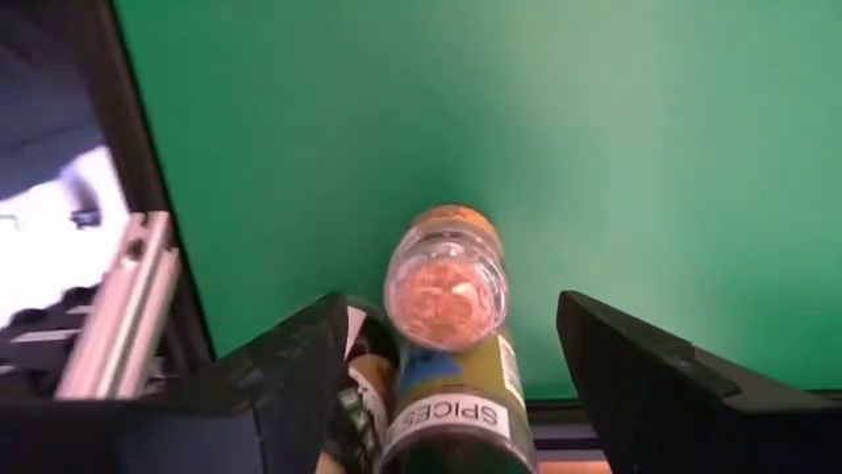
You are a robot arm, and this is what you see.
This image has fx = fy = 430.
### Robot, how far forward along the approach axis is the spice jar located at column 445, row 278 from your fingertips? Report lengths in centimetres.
1.7 centimetres

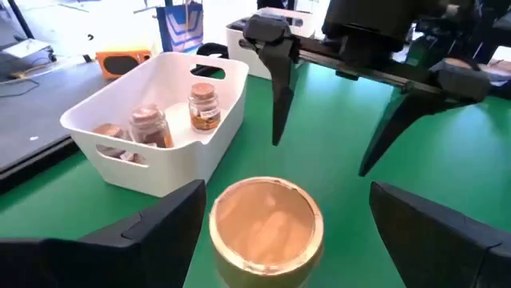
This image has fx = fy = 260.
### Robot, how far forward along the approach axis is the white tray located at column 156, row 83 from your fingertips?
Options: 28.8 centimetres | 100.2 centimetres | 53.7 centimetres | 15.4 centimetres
28.8 centimetres

